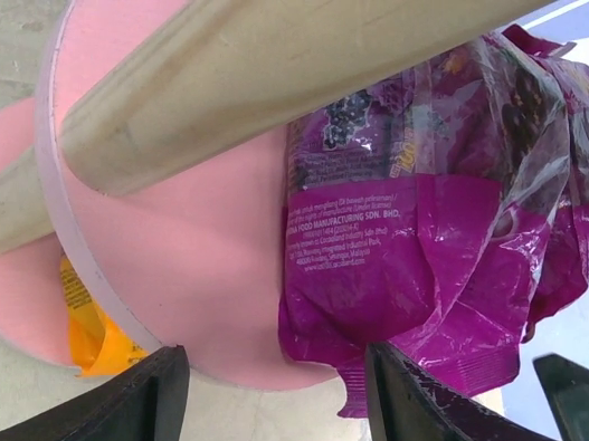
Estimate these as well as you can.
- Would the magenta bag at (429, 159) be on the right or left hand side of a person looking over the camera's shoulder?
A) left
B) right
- B
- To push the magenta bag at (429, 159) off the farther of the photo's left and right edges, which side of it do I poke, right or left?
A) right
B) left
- A
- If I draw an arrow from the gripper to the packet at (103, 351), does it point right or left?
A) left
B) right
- A
